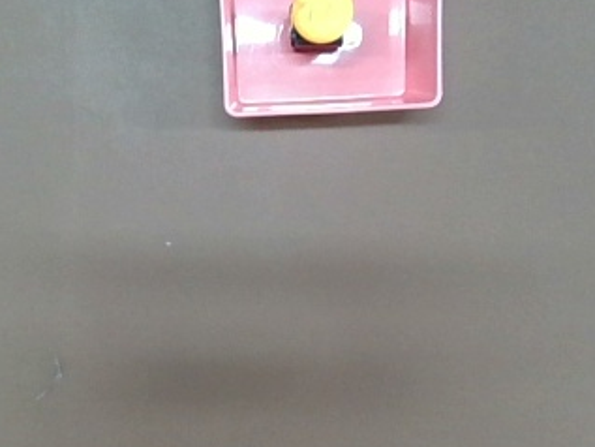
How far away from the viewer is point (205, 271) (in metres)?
0.571

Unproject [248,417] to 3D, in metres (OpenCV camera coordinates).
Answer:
(-0.040, 0.160, 0.588)

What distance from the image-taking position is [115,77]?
548 mm

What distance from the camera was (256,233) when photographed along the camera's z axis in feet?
1.875

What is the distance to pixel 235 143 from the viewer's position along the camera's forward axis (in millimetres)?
562

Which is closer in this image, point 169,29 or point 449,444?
point 169,29

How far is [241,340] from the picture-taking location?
58.0 cm

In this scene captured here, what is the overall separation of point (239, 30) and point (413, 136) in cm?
15.3

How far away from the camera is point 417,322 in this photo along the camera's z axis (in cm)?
59.0

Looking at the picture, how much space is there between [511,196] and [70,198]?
34.2cm

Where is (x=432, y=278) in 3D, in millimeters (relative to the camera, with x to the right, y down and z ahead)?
(106, 45, 587)

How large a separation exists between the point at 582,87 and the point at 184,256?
1.076 feet

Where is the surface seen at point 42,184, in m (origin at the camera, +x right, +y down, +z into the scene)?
(-0.198, -0.030, 0.553)

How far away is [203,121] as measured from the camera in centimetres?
55.8

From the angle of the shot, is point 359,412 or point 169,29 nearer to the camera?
point 169,29

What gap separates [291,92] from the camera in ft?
1.837

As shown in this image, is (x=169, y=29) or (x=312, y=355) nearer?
(x=169, y=29)

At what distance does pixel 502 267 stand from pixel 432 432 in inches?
5.78

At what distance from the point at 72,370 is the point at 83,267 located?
0.087 meters

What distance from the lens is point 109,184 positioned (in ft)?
1.828

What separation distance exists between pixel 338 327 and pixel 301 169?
0.424ft
